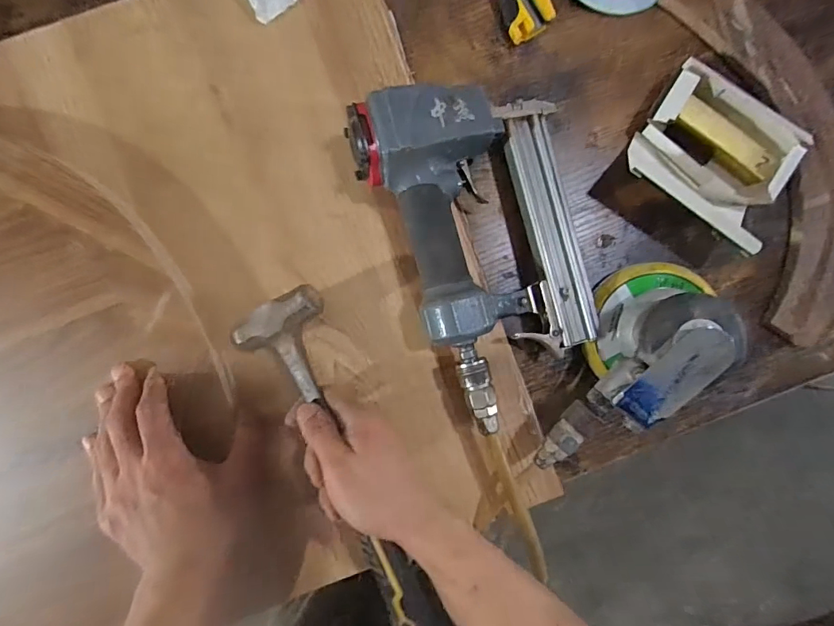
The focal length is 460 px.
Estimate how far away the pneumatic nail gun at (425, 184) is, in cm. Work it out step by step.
Edges: (347, 105), (497, 430)
Real size ≈ 28.4 cm
Apparent size = √((497 − 347)² + (430 − 105)²) = 358 px
Distance = focal length × real size / apparent size = 460 × 28.4 / 358 = 36.5 cm
